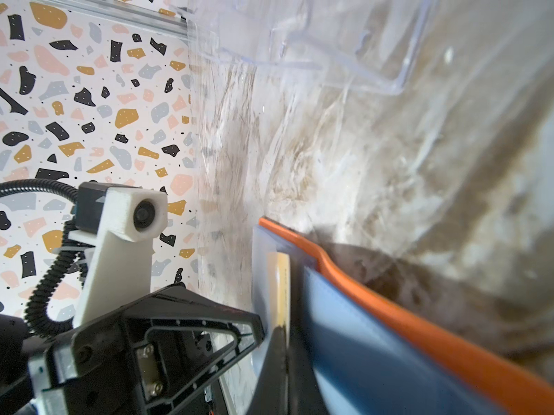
In this image, the depth of the surface at [262, 82] is roughly six inches.
In this image, the depth of the surface at [69, 39] is roughly twenty-three inches.
In this image, the depth of the surface at [62, 385] is roughly five inches.
In this image, the depth of the surface at [296, 98] is roughly four inches.
In this image, the depth of the surface at [216, 316] is roughly six inches.
